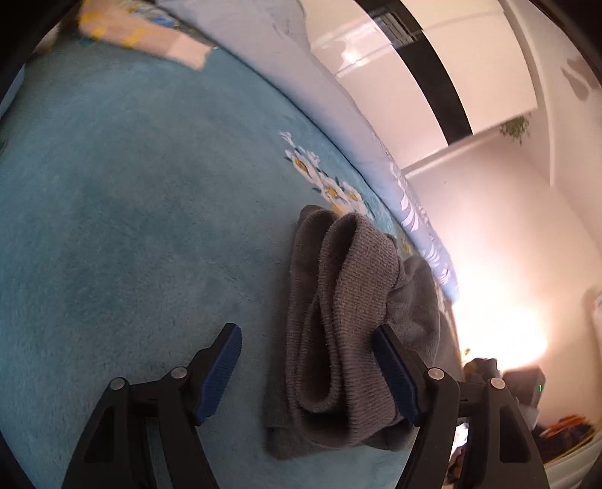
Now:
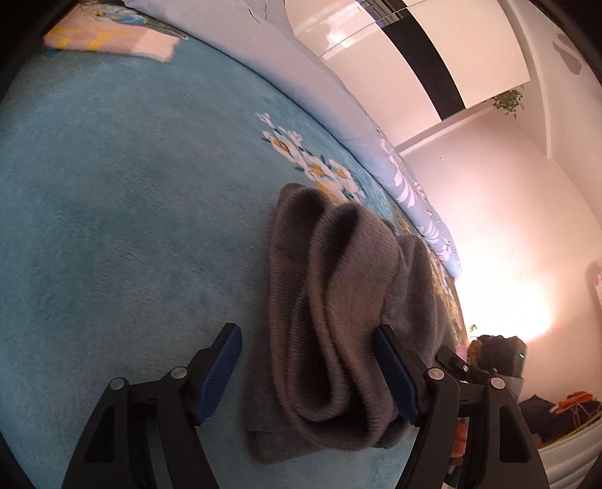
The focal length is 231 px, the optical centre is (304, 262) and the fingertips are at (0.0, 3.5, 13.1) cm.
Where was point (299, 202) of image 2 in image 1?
[315, 223]
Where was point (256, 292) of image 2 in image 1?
[279, 303]
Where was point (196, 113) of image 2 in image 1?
[227, 127]
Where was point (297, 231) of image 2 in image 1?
[313, 249]
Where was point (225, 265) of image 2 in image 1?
[254, 275]
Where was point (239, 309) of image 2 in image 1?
[265, 317]
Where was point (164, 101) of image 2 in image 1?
[198, 111]
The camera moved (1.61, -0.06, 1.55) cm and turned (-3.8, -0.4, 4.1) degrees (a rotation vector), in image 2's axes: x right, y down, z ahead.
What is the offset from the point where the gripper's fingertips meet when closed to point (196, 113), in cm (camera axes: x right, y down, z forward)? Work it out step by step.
In image 1: (227, 127)
Lens distortion: too large to triangulate
Estimated depth ≈ 15.7 cm
Right of the camera ≈ -9.6 cm
Down from the camera ≈ -13.2 cm
From the fingertips = (right, down, depth) − fingertips = (-9.6, -13.2, 15.7) − (0.0, 3.5, 13.1) = (-9.6, -16.7, 2.6) cm
Between the fingers? no
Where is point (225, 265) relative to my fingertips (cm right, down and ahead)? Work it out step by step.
In image 1: (254, 275)
Lens distortion: too large to triangulate
Estimated depth ≈ 13.1 cm
Right of the camera ≈ -4.7 cm
Down from the camera ≈ 0.1 cm
From the fingertips = (right, down, depth) − fingertips = (-4.7, 0.1, 13.1) − (0.0, 3.5, 13.1) = (-4.7, -3.4, 0.0) cm
Between the fingers? no
